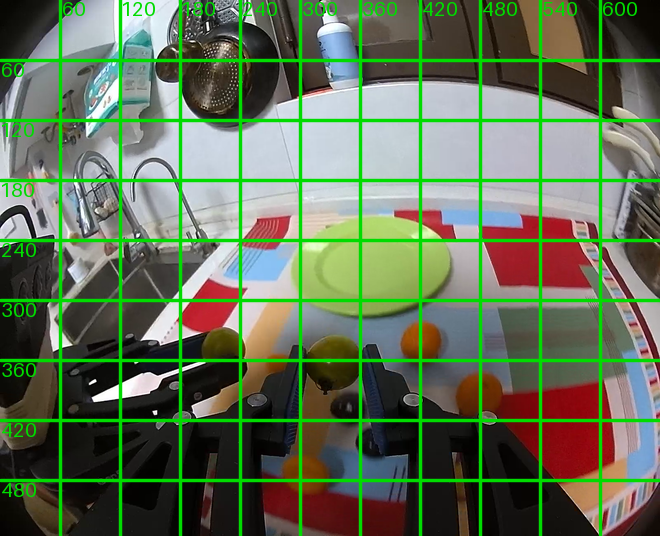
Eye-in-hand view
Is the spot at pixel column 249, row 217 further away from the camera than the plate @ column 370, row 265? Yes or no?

Yes.

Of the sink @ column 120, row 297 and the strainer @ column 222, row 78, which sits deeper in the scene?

The sink.

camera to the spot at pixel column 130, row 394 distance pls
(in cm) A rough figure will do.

Around 24 centimeters.

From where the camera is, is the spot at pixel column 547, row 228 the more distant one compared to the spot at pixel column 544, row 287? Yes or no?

Yes.

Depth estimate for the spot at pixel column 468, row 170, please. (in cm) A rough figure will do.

Around 36 centimeters.

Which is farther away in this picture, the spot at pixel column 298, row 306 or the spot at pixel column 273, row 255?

The spot at pixel column 273, row 255.

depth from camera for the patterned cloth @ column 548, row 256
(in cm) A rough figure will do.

Around 29 centimeters.

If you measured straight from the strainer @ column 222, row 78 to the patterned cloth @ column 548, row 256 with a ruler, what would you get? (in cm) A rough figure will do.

Around 62 centimeters.

